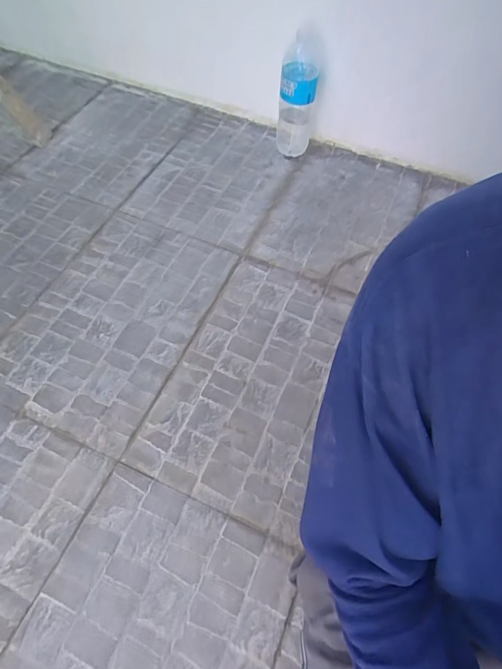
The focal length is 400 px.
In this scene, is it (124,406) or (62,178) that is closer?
(124,406)

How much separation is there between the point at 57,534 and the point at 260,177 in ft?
2.651

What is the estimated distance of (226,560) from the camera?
0.532 m

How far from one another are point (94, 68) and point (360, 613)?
4.311 feet

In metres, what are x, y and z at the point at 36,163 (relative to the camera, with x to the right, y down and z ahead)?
(-0.493, -0.392, 0.918)

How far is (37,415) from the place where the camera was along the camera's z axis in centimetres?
61.8

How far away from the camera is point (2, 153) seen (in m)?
0.936

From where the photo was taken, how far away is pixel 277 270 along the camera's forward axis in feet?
2.585

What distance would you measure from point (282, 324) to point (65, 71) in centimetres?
100.7

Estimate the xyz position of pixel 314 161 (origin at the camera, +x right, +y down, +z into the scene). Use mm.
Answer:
(154, -418, 967)

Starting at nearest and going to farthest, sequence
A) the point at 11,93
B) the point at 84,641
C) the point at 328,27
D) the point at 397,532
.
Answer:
the point at 397,532
the point at 84,641
the point at 328,27
the point at 11,93

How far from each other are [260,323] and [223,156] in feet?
1.592

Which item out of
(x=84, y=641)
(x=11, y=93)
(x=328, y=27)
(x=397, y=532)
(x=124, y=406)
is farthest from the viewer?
(x=11, y=93)

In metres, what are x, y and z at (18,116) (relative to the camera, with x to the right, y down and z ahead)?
(-0.516, -0.484, 0.887)

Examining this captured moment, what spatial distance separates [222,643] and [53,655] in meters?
0.200

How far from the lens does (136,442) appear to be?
607 mm

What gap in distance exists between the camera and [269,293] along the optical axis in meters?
0.763

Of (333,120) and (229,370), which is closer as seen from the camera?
(229,370)

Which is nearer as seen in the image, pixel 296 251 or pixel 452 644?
pixel 452 644

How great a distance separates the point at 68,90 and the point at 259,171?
0.597 meters

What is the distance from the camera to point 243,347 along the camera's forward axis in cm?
69.9

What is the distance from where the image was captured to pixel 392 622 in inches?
10.52

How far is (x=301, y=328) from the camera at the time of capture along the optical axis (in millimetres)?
725
